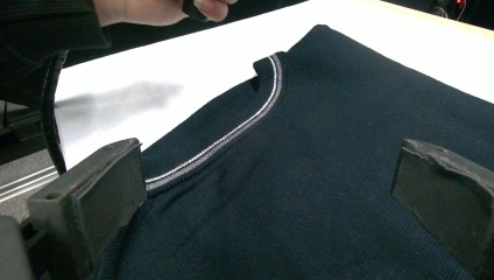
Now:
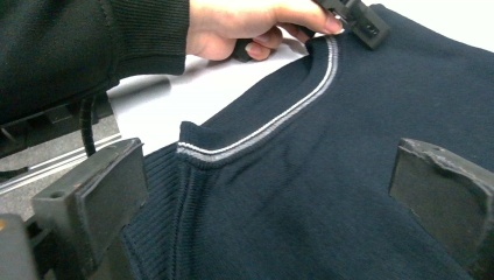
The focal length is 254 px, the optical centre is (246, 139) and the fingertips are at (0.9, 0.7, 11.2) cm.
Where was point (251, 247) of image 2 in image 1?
[175, 278]
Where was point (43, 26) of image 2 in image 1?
out of view
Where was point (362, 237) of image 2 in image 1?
[283, 261]
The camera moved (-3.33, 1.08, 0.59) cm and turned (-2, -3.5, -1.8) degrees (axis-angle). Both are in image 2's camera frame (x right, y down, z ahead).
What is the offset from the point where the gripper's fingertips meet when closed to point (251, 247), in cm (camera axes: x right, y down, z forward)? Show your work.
In image 1: (175, 278)
Lens distortion: small
Corrected for the turn = (175, 278) rotated by (2, 3.5, 1.8) degrees = (189, 263)
Disparity in x = 189 - 251 = -62 px
Pixels from centre = 189 - 246 = -57 px
Depth = (focal length * move right - pixels from centre * move ahead) / disparity = (254 * (-3.33) - (-57) * 0.59) / (-62) = (-845.82 - (-33.63)) / (-62) = -812.19 / (-62) = 13.1 cm
Right of the camera = (x - centre x) * depth / focal length = (251 - 246) * 13.1 / 254 = 0.3 cm
Down from the camera = (y - centre y) * depth / focal length = (247 - 139) * 13.1 / 254 = 5.6 cm
Offset = (right, down, depth) - fingertips = (0.3, 5.6, 13.1) - (0.9, 0.7, 11.2) = (-0.6, 4.9, 1.9) cm
Is that point where the fingertips would close? no
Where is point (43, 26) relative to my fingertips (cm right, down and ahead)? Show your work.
In image 1: out of view, so can't triangulate
Depth by eye ≈ 15.6 cm
Right of the camera = (x - centre x) * depth / focal length = (43 - 246) * 15.6 / 254 = -12.5 cm
Down from the camera = (y - centre y) * depth / focal length = (26 - 139) * 15.6 / 254 = -6.9 cm
Offset = (right, down, depth) - fingertips = (-12.5, -6.9, 15.6) - (0.9, 0.7, 11.2) = (-13.4, -7.6, 4.4) cm
Is that point where the fingertips would close? no
